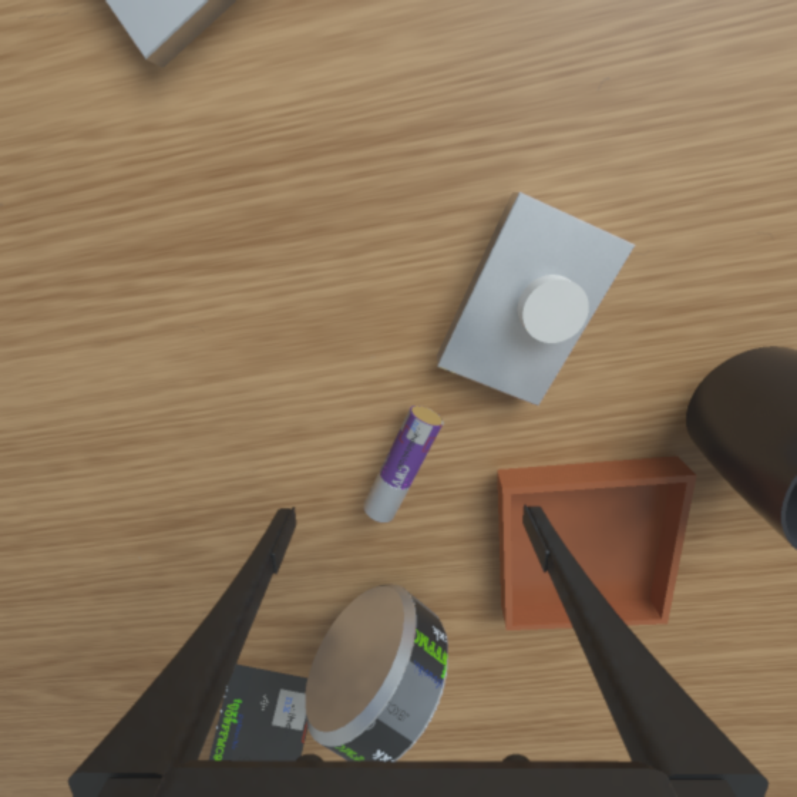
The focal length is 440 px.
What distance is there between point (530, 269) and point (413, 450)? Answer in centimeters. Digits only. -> 10
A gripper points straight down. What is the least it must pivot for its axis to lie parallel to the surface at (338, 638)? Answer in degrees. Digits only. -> 0
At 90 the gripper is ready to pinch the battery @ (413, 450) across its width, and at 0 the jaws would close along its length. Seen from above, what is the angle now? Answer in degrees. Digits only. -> 66
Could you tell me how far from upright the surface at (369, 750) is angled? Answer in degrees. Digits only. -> 88
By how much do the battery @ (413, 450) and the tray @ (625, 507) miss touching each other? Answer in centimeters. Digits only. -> 4
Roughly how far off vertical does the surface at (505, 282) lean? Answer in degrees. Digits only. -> 90
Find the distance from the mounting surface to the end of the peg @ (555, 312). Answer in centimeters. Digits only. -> 1
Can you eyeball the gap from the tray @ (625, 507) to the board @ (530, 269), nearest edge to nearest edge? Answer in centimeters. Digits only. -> 4
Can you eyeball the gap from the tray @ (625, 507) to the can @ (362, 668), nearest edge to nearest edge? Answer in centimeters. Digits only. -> 4
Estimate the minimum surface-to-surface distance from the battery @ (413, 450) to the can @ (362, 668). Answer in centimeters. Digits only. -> 5
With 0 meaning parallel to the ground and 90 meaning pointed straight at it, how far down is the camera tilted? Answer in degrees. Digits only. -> 65
